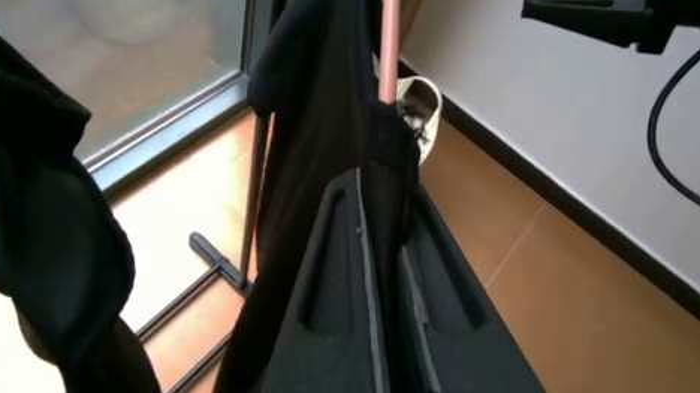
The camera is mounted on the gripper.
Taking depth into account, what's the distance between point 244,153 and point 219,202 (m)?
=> Roughly 0.19 m
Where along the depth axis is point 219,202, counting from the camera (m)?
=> Roughly 1.37 m
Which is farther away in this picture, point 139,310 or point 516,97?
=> Point 516,97
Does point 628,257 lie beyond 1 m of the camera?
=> Yes
